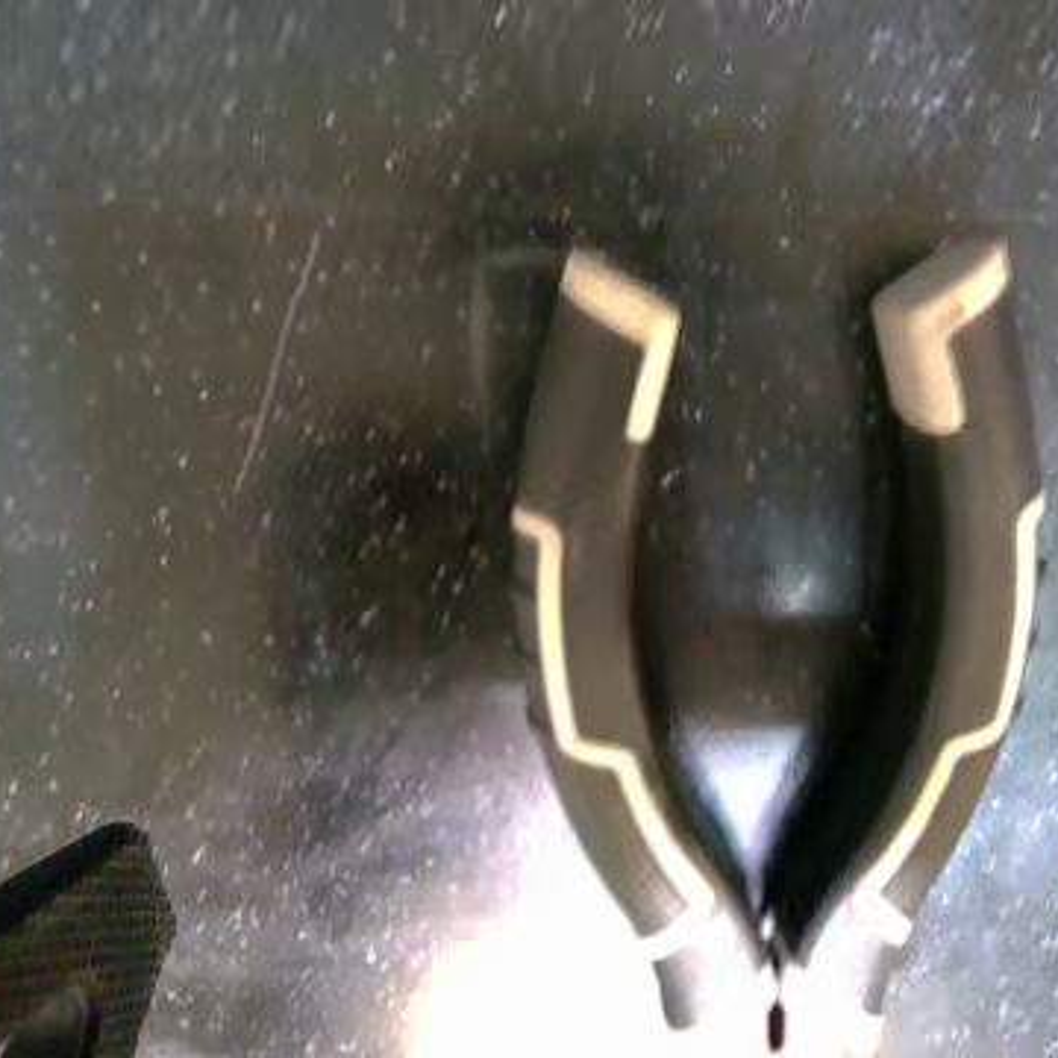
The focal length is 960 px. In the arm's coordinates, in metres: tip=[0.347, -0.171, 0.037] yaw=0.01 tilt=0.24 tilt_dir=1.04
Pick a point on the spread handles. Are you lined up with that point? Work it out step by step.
Spread handles: at (601, 636)
Spot straight below the gripper: (597, 831)
Gap right in the picture ≈ 0.000 m
Gap up in the picture ≈ 0.023 m
Picture right, in the arm's axes = (cos(yaw), sin(yaw)) = (cos(0.01), sin(0.01)) = (1.000, 0.010)
Picture up, in the arm's axes = (-sin(yaw), cos(yaw)) = (-0.010, 1.000)
Move = gap right × picture right + gap up × picture up = 0.000 × (1.000, 0.010) + 0.023 × (-0.010, 1.000) = (0.000, 0.023) m
New position = tip + move = (0.347, -0.171) + (0.000, 0.023) = (0.347, -0.148) m
Length of the move = √(0.000² + 0.023²) = 0.023 m
Lined up (within 0.02 m)? 0.023 ≥ 0.02, so no
